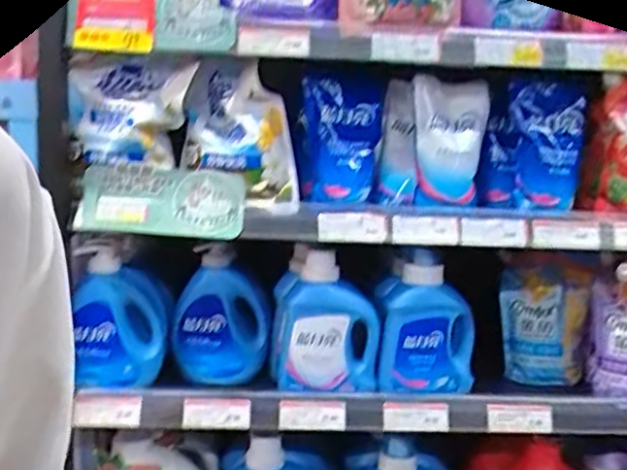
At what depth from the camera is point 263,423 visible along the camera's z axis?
91.3 centimetres

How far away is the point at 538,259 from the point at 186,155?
0.601 metres

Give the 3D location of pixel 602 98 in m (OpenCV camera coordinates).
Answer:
(0.444, -0.210, 0.972)

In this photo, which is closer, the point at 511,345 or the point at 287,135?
the point at 287,135

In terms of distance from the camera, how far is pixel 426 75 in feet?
2.983

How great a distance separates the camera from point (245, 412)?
91.7 centimetres

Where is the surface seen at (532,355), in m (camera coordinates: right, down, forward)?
(0.367, 0.203, 1.060)

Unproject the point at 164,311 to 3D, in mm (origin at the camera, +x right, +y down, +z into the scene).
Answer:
(-232, 119, 984)

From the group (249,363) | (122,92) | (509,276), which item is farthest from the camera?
(509,276)

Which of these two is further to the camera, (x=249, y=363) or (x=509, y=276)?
(x=509, y=276)

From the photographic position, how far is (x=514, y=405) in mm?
940

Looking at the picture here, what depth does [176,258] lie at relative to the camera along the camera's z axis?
996 millimetres

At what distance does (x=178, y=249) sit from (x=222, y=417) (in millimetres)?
266

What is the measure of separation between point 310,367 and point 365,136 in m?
0.357

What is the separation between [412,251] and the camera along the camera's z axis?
3.127 ft

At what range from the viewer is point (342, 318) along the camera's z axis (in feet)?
3.024

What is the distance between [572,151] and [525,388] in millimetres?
405

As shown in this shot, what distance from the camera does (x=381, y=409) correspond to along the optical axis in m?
0.935

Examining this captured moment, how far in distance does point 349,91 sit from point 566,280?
1.599 feet

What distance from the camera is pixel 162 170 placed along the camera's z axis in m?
0.894

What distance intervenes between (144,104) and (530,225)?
59.1 centimetres

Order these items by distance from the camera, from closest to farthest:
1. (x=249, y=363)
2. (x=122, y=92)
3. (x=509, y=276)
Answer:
(x=122, y=92) < (x=249, y=363) < (x=509, y=276)
